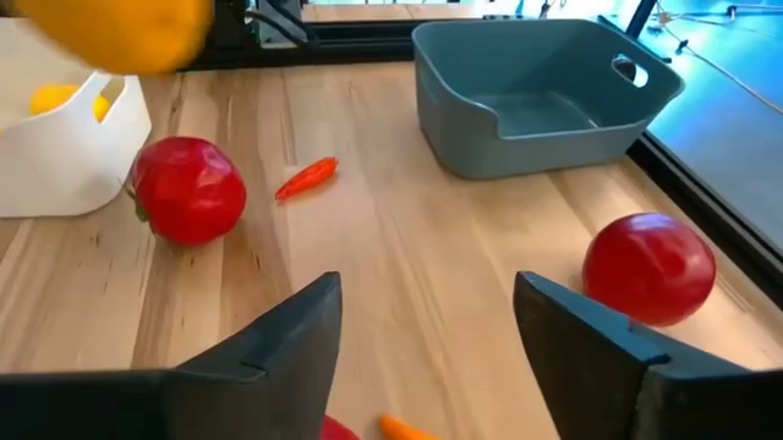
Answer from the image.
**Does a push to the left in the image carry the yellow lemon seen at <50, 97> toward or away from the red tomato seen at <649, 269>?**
away from

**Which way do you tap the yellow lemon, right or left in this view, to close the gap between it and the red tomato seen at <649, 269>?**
right

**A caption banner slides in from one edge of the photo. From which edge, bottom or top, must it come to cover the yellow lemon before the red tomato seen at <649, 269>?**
top

